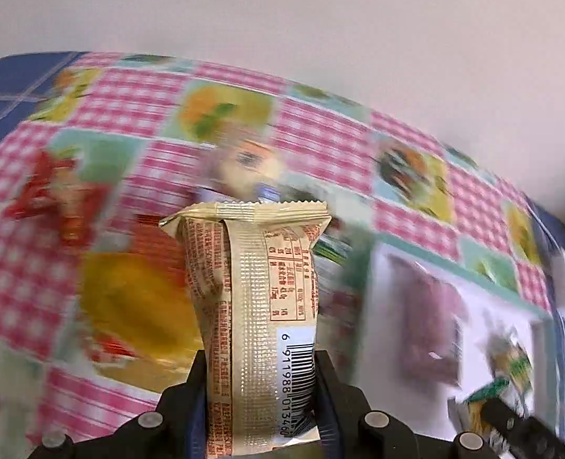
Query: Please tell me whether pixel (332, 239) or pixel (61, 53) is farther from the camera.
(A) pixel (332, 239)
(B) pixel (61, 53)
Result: B
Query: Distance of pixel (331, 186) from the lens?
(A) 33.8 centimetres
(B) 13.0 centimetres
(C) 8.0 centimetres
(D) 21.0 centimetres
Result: A
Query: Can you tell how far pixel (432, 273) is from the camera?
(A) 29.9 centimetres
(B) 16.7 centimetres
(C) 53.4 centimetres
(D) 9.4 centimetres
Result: A
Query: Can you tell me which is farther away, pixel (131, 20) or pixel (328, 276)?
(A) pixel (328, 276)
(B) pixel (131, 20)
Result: B
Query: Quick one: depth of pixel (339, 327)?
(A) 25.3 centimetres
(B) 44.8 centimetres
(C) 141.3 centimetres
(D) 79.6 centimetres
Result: A
